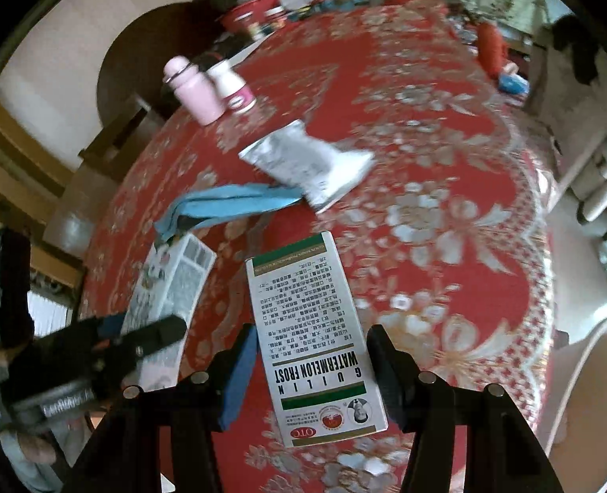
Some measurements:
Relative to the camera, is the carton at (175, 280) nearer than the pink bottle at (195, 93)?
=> Yes
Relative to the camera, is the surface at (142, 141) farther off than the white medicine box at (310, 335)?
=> Yes
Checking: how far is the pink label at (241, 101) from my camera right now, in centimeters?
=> About 37 cm
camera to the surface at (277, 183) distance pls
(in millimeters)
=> About 257 mm
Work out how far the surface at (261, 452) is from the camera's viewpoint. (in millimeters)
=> About 137 mm
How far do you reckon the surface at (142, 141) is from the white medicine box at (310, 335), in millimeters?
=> About 1147 mm
